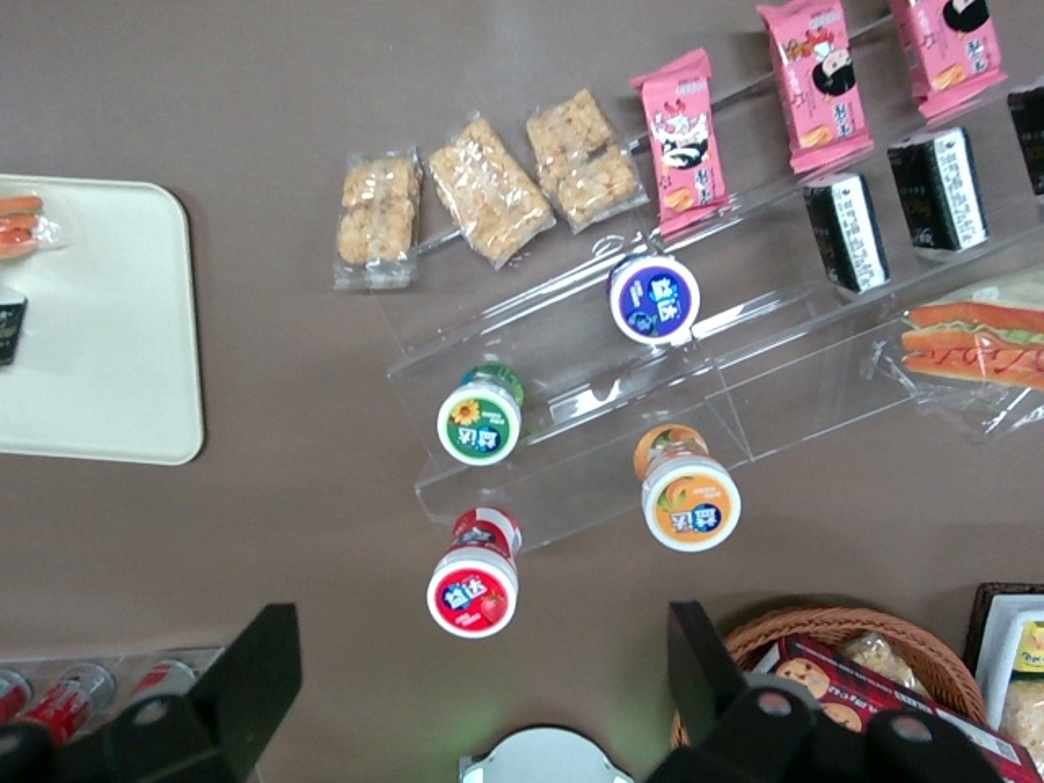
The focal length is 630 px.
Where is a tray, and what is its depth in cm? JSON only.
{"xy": [100, 384], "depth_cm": 60.7}
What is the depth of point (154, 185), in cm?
55.3
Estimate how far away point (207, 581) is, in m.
0.658
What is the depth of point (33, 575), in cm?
66.8
